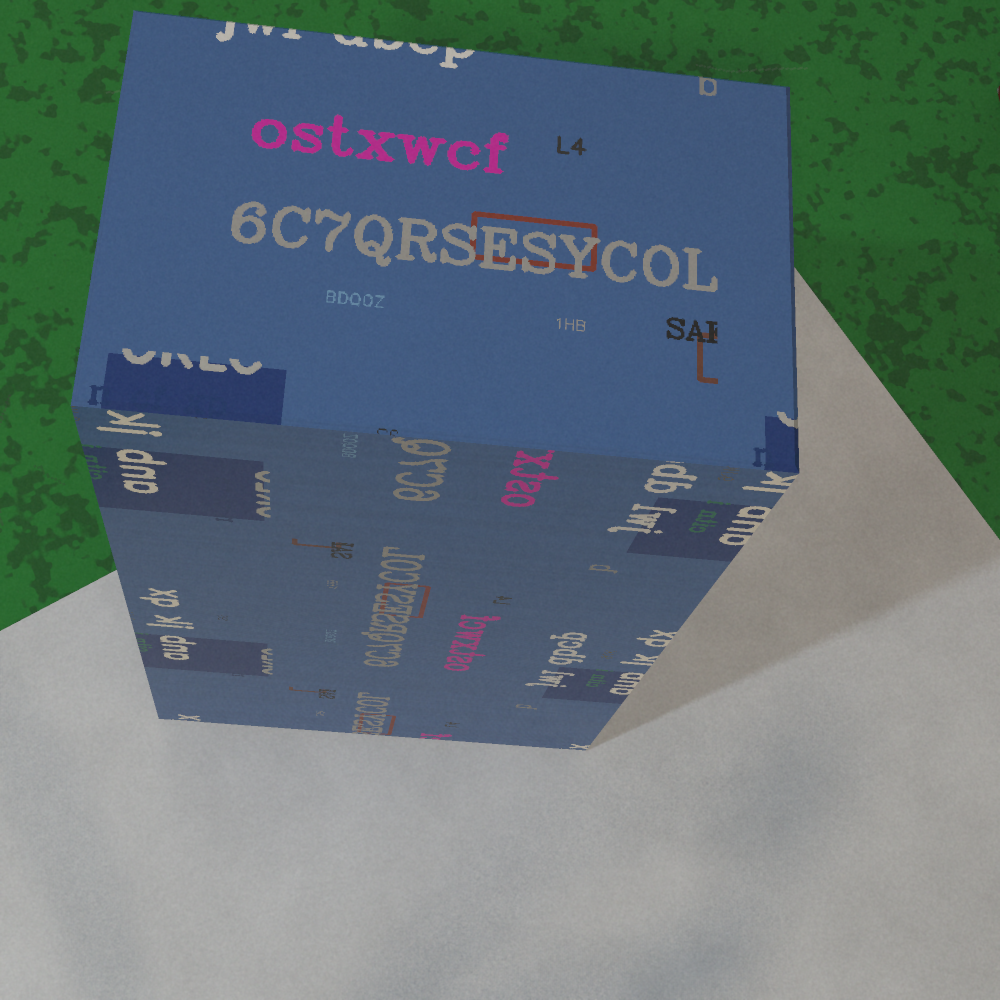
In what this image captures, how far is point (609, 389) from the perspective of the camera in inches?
8.39

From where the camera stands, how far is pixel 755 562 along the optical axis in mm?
384

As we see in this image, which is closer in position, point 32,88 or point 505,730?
point 505,730

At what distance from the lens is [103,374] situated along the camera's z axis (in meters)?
0.20

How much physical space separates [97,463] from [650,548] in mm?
80

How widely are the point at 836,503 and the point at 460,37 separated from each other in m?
0.16

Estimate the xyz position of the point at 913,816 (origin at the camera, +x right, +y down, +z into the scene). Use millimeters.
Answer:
(93, 71, 366)

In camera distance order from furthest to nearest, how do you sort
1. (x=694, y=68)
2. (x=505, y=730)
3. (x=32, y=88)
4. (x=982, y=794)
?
(x=694, y=68), (x=32, y=88), (x=982, y=794), (x=505, y=730)

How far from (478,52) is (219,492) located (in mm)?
72

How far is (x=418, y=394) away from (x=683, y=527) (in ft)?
0.15

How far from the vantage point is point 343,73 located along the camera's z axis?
22.6cm

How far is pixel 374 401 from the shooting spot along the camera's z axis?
0.683ft

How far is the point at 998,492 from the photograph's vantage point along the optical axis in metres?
0.40

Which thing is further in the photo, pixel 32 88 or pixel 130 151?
pixel 32 88

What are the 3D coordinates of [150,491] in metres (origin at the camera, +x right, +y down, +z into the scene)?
(-0.049, -0.001, 0.229)

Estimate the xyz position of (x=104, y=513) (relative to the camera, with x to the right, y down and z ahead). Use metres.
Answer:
(-0.058, 0.002, 0.238)

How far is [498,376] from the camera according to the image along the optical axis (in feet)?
0.69

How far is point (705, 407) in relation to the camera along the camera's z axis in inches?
8.42

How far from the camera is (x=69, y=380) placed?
38.0cm

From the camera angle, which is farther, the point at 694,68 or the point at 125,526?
the point at 694,68

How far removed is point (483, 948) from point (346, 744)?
5.2 cm

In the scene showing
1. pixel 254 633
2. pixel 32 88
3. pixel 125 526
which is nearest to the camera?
pixel 125 526
